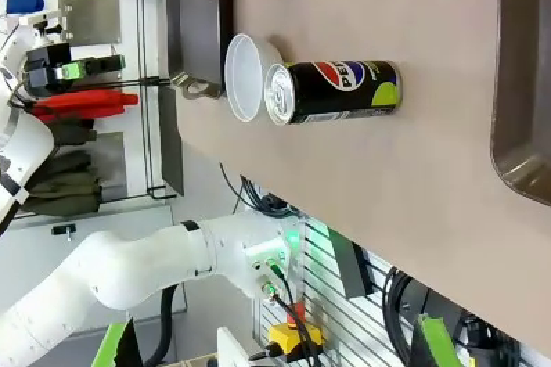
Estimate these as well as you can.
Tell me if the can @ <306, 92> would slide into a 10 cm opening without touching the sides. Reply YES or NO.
YES
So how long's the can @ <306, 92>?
12.2 cm
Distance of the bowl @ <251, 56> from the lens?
61.3 cm
